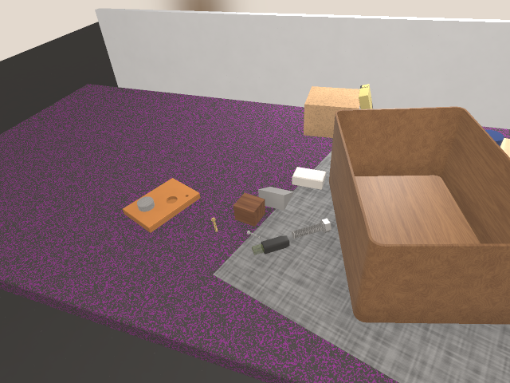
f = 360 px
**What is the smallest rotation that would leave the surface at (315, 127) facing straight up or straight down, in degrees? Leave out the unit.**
90

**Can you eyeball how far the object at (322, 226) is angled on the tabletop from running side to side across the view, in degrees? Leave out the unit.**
18

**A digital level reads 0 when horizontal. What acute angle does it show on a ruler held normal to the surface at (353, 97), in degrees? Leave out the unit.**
90

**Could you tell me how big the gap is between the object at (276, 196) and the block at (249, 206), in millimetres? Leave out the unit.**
14

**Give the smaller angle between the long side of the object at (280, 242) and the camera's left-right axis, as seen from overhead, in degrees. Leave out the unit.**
19

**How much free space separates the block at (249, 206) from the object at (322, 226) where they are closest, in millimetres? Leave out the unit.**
61

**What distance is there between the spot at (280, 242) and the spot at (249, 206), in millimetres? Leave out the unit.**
81

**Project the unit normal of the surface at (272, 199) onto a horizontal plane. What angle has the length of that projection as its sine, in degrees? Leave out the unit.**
90

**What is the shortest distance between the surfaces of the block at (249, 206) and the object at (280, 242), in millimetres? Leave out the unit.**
45

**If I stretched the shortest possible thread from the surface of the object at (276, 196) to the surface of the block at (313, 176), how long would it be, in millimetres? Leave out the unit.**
17

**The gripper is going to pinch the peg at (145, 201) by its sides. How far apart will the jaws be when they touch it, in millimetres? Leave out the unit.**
27

